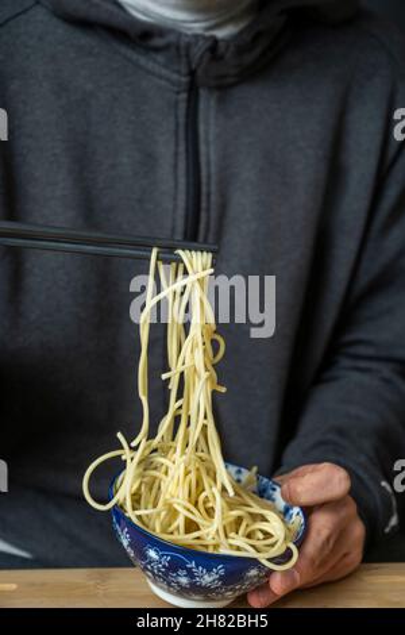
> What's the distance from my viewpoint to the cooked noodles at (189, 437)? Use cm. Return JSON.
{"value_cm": 76.2}
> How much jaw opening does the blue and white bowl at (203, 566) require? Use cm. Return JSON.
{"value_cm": 10.3}
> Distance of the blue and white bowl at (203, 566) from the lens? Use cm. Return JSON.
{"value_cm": 68.0}
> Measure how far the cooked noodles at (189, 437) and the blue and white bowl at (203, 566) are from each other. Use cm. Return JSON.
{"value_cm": 10.8}
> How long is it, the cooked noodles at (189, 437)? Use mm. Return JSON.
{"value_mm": 202}
